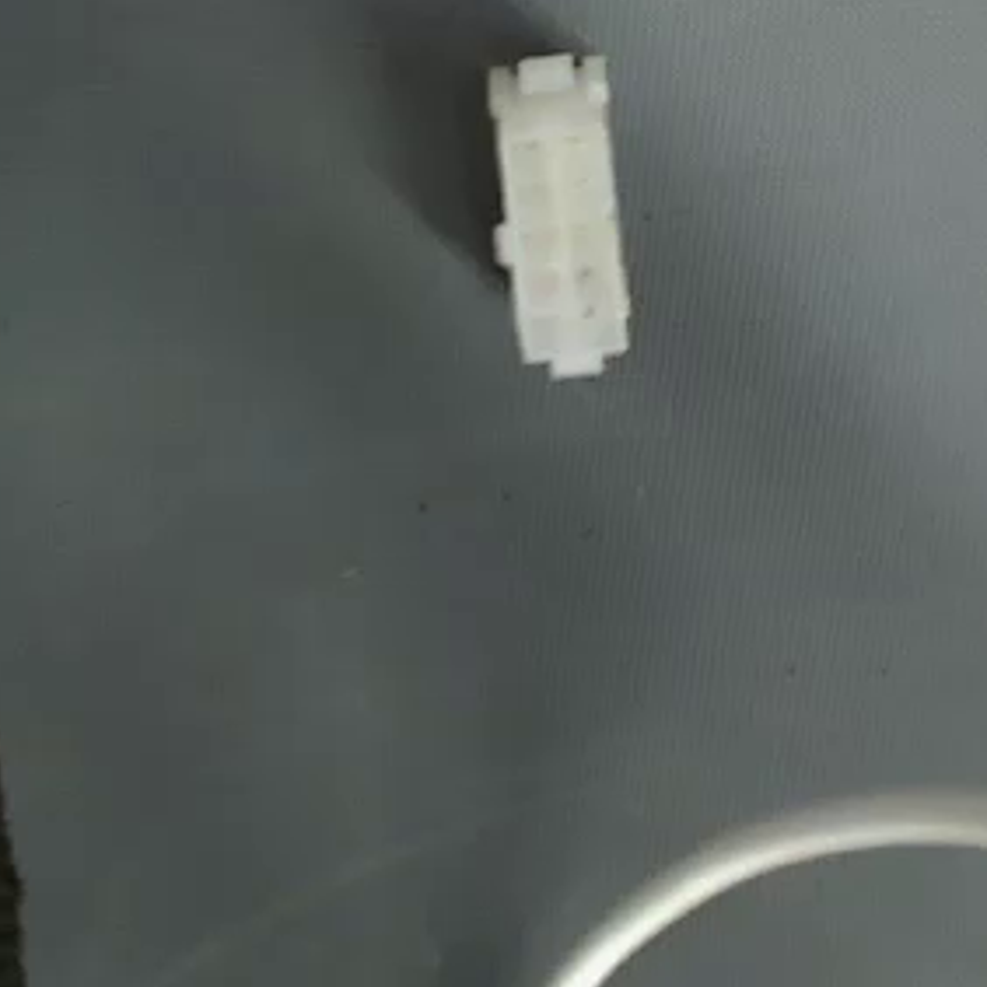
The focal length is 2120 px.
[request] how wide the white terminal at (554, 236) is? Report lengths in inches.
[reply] I'd estimate 0.4 inches.
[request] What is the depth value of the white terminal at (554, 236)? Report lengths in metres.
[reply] 0.198 metres from the camera.
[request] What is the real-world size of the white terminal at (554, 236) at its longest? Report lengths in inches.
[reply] Maybe 1.2 inches.
